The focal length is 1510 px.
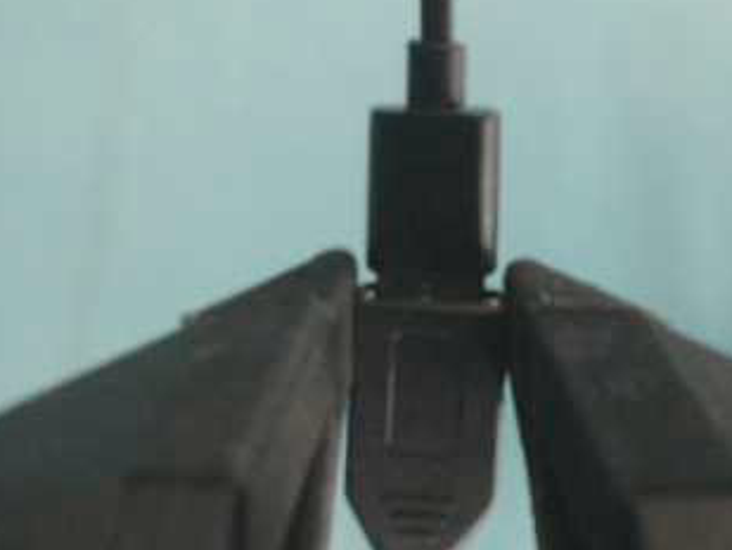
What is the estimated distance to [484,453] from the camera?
160 mm

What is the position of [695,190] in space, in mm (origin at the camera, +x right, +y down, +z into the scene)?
(104, -26, 472)

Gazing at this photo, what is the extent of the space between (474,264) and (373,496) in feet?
0.088

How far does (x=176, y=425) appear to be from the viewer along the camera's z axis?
9.3 cm

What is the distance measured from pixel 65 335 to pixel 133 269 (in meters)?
0.020

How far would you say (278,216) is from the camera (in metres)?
0.319

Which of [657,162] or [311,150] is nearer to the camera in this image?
[311,150]

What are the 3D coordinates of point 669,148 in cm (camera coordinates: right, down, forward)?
(9.2, -3.8, 45.5)

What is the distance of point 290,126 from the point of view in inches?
12.58

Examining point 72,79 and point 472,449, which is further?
point 72,79

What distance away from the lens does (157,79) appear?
0.289 meters

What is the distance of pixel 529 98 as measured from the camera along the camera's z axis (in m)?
0.390

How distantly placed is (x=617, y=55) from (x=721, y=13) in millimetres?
71

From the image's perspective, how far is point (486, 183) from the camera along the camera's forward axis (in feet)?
0.523

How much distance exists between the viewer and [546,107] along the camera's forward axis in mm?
397

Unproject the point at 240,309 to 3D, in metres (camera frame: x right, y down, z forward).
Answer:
(-0.011, 0.003, 0.127)

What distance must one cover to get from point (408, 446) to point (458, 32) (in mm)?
218

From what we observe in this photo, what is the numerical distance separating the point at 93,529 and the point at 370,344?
8.2cm

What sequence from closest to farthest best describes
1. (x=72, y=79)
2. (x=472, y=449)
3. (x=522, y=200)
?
(x=472, y=449) → (x=72, y=79) → (x=522, y=200)

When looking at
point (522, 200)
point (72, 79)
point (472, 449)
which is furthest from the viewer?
point (522, 200)

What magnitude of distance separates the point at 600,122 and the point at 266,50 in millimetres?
140

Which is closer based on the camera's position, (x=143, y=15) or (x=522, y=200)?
(x=143, y=15)

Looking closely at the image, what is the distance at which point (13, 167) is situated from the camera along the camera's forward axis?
0.863 ft
